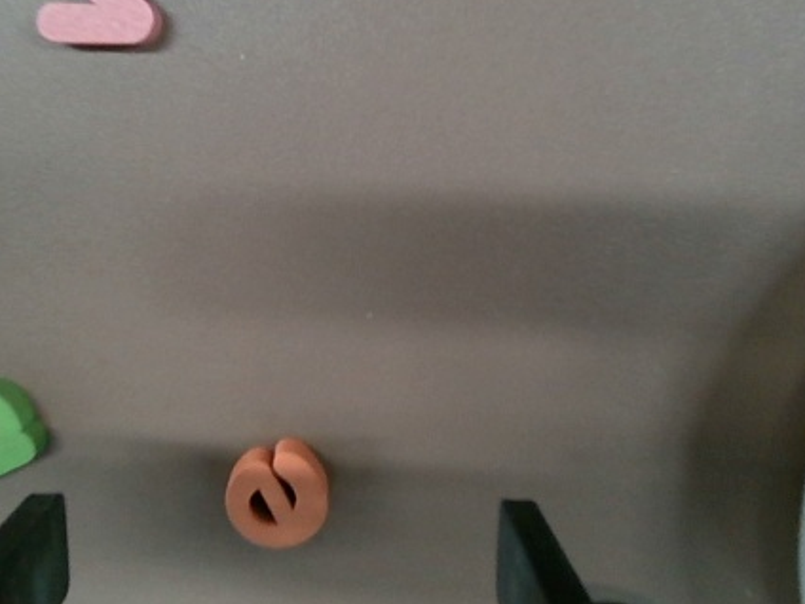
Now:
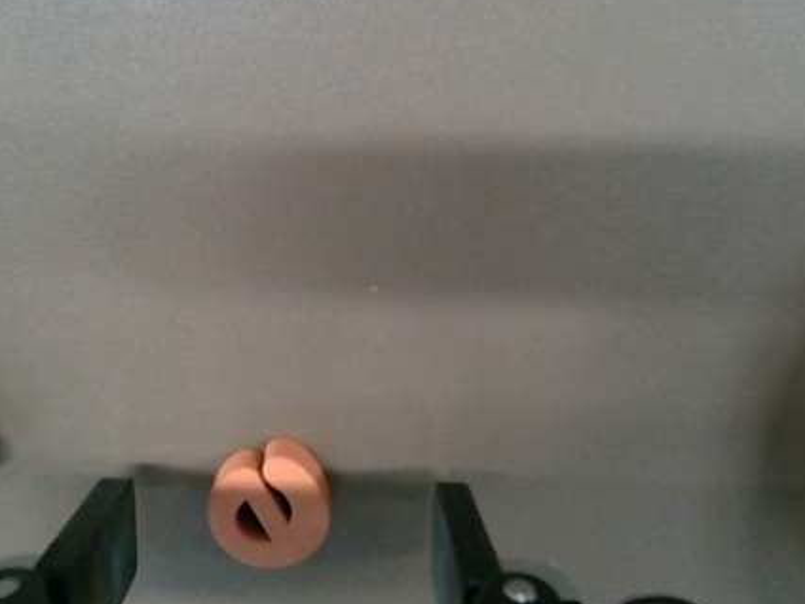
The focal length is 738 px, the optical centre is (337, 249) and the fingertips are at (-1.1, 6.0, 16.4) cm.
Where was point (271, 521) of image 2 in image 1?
[279, 507]
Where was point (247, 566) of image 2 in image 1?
[257, 546]
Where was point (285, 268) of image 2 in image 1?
[298, 296]
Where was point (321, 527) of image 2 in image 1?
[321, 513]
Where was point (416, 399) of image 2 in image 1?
[403, 406]
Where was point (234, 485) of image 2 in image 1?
[248, 476]
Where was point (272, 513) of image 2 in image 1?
[280, 501]
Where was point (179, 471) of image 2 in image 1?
[202, 464]
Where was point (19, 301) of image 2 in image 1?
[76, 317]
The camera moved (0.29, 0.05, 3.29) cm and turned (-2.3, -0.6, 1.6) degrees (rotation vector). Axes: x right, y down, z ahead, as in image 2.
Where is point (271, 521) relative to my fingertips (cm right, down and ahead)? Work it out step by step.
Same point in image 1: (279, 507)
Lens distortion: small
With the camera's turn undone = (279, 507) rotated by (2.3, 0.6, -1.6) degrees = (294, 475)
Shift in y = 475 − 521 = -46 px
Pixels from centre = 475 − 249 = 226 px
Depth = (focal length × move down − pixels from centre × move ahead) ÷ shift = (738 × 0.05 − 226 × 3.29) ÷ (-46) = (36.9 − 743.54) ÷ (-46) = -706.64 ÷ (-46) = 15.4 cm
Right of the camera = (x − centre x) × depth ÷ focal length = (271 − 337) × 15.4 ÷ 738 = -1.4 cm
Down from the camera = (y − centre y) × depth ÷ focal length = (521 − 249) × 15.4 ÷ 738 = 5.7 cm
Offset = (right, down, depth) − fingertips = (-1.4, 5.7, 15.4) − (-1.1, 6.0, 16.4) = (-0.3, -0.3, -1.0) cm
Between the fingers? yes
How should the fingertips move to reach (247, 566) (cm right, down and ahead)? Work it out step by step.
Same point in image 1: (257, 546)
Lens distortion: small
With the camera's turn undone = (257, 546) rotated by (2.3, 0.6, -1.6) degrees = (274, 514)
Shift in y = 514 − 566 = -52 px
Pixels from centre = 514 − 249 = 265 px
Depth = (focal length × move down − pixels from centre × move ahead) ÷ shift = (738 × 0.05 − 265 × 3.29) ÷ (-52) = (36.9 − 871.85) ÷ (-52) = -834.95 ÷ (-52) = 16.1 cm
Right of the camera = (x − centre x) × depth ÷ focal length = (247 − 337) × 16.1 ÷ 738 = -2.0 cm
Down from the camera = (y − centre y) × depth ÷ focal length = (566 − 249) × 16.1 ÷ 738 = 6.9 cm
Offset = (right, down, depth) − fingertips = (-2.0, 6.9, 16.1) − (-1.1, 6.0, 16.4) = (-0.9, 0.9, -0.3) cm
Between the fingers? yes
